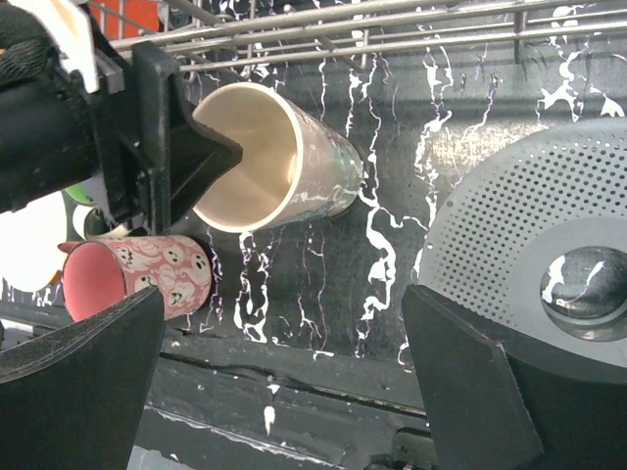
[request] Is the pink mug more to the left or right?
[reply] left
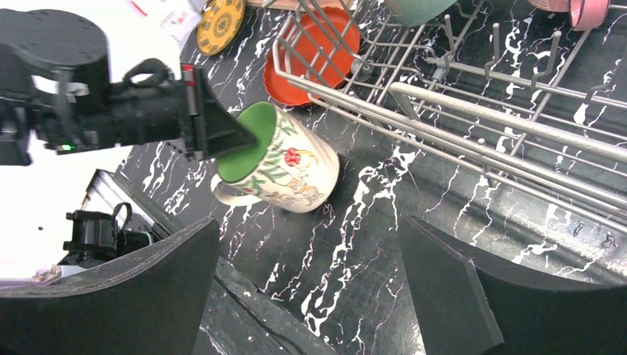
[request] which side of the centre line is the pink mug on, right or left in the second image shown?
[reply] right
